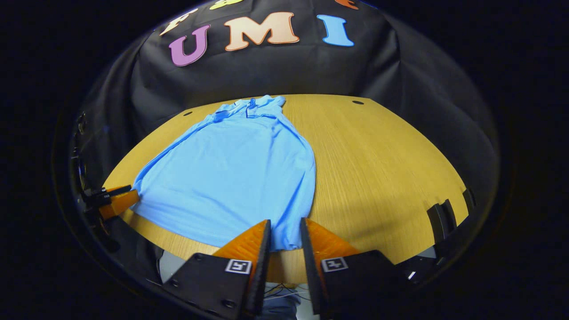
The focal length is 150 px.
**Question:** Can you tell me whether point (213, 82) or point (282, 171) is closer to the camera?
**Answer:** point (282, 171)

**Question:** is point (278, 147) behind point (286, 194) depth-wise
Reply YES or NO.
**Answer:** YES

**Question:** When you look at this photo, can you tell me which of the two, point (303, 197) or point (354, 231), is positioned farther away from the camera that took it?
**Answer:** point (303, 197)

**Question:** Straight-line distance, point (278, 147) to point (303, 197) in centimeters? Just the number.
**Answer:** 12.8

